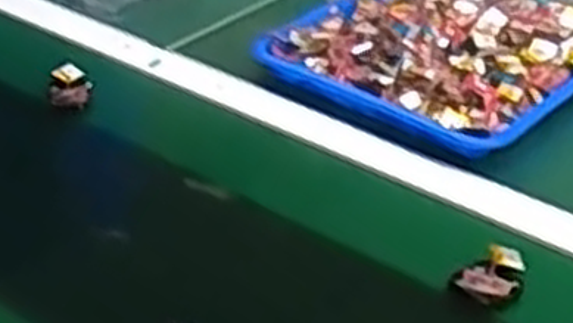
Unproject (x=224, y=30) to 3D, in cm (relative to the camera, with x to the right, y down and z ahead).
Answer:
(-5.8, -12.2, 105.4)

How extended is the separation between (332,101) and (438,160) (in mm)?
116

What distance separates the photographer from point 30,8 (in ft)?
3.488

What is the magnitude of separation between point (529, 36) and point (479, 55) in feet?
0.197

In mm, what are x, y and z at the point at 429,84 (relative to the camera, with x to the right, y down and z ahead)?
(113, -61, 916)

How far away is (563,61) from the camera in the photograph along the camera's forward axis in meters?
0.969

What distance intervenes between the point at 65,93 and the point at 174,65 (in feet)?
0.344

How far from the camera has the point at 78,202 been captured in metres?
1.815

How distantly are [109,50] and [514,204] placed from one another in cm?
37.5

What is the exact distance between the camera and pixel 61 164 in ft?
5.833

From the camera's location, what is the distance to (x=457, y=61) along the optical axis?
0.948 meters

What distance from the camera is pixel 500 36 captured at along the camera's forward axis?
38.73 inches

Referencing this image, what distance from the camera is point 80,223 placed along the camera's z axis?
6.041 feet

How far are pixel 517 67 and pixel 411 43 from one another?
0.088 meters

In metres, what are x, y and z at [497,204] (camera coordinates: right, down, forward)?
(0.150, 0.031, 0.826)

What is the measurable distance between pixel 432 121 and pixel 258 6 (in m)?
0.275

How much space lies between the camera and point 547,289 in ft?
2.509

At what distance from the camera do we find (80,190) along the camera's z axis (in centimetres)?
180.5
